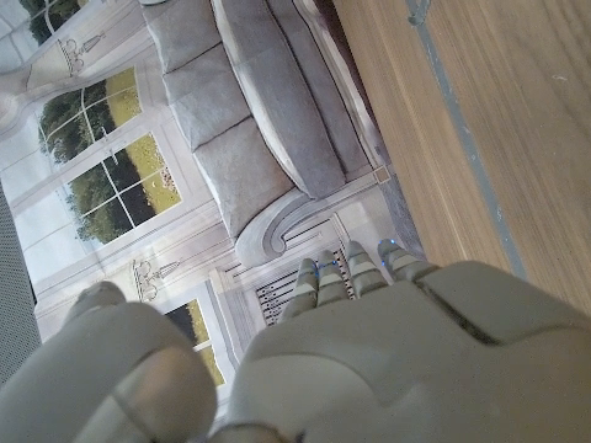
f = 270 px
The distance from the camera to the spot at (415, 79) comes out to 31.4 centimeters.
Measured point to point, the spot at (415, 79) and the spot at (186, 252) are 50.1 centimeters apart.
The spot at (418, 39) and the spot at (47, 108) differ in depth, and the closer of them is the spot at (418, 39).
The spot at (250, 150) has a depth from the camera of 56.4 centimeters.
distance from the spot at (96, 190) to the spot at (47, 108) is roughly 23.3 centimeters
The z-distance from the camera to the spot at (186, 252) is 58.2 centimeters.
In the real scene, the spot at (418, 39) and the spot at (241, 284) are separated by 45.5 centimeters, point to point.
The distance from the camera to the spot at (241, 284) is 55.0 centimeters.
